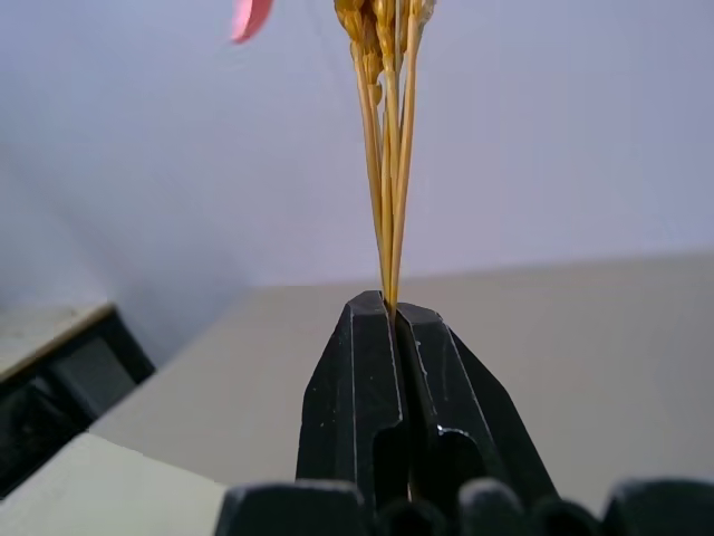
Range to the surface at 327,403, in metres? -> Maybe 0.064 m.
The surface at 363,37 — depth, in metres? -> Somewhere near 0.094 m.
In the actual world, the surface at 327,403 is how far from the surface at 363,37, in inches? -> They're about 3.0 in apart.
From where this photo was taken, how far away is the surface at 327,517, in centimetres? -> About 4.5 cm from the camera.
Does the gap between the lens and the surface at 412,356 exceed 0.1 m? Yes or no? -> No.
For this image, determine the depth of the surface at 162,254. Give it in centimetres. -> The camera is 87.6 cm from the surface at 162,254.
